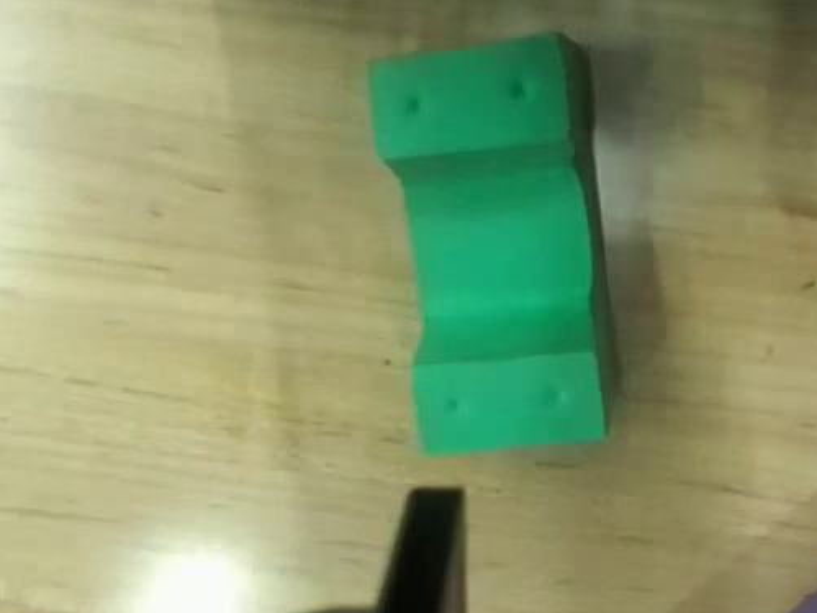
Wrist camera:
The small notched green block seen at 483,128 lies at roughly 22 cm from the camera.
A ruler laid along the small notched green block seen at 483,128 would read about 7 cm.
The span of the small notched green block seen at 483,128 from edge to edge is 4 cm.
